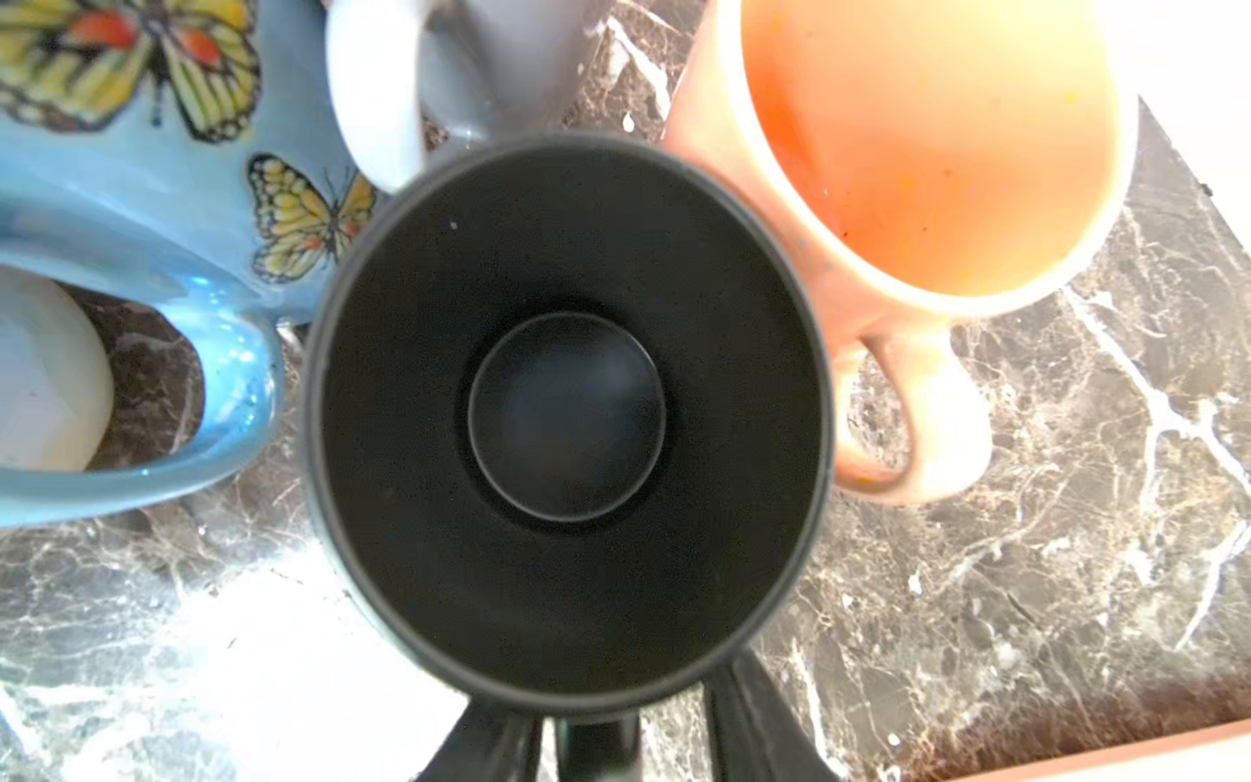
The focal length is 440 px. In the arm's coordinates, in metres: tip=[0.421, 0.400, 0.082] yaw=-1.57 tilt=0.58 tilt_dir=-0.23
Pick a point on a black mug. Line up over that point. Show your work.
Black mug: pixel (488, 348)
Spot straight below the gripper: (620, 637)
Offset right in the picture ≈ -0.033 m
Offset up in the picture ≈ 0.063 m
Picture right, in the arm's axes = (cos(yaw), sin(yaw)) = (cos(-1.57), sin(-1.57)) = (0.001, -1.000)
Picture up, in the arm's axes = (-sin(yaw), cos(yaw)) = (1.000, 0.001)
Move = offset right × picture right + offset up × picture up = -0.033 × (0.001, -1.000) + 0.063 × (1.000, 0.001) = (0.063, 0.033) m
New position = tip + move = (0.421, 0.400) + (0.063, 0.033) = (0.484, 0.433) m
Length of the move = √(0.063² + 0.033²) = 0.071 m
Lined up already (within 0.02 m)? 0.071 ≥ 0.02, so no
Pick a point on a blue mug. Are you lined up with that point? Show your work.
Blue mug: pixel (189, 197)
Spot straight below the gripper: (620, 637)
Offset right in the picture ≈ -0.078 m
Offset up in the picture ≈ 0.079 m
Picture right, in the arm's axes = (cos(yaw), sin(yaw)) = (cos(-1.57), sin(-1.57)) = (0.001, -1.000)
Picture up, in the arm's axes = (-sin(yaw), cos(yaw)) = (1.000, 0.001)
Move = offset right × picture right + offset up × picture up = -0.078 × (0.001, -1.000) + 0.079 × (1.000, 0.001) = (0.079, 0.078) m
New position = tip + move = (0.421, 0.400) + (0.079, 0.078) = (0.500, 0.478) m
Length of the move = √(0.079² + 0.078²) = 0.111 m
Lined up (within 0.02 m)? 0.111 ≥ 0.02, so no
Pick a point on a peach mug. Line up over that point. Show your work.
Peach mug: pixel (922, 134)
Spot straight below the gripper: (620, 637)
Offset right in the picture ≈ 0.084 m
Offset up in the picture ≈ 0.118 m
Picture right, in the arm's axes = (cos(yaw), sin(yaw)) = (cos(-1.57), sin(-1.57)) = (0.001, -1.000)
Picture up, in the arm's axes = (-sin(yaw), cos(yaw)) = (1.000, 0.001)
Move = offset right × picture right + offset up × picture up = 0.084 × (0.001, -1.000) + 0.118 × (1.000, 0.001) = (0.118, -0.084) m
New position = tip + move = (0.421, 0.400) + (0.118, -0.084) = (0.539, 0.316) m
Length of the move = √(0.118² + (-0.084)²) = 0.145 m
Lined up already (within 0.02 m)? 0.145 ≥ 0.02, so no
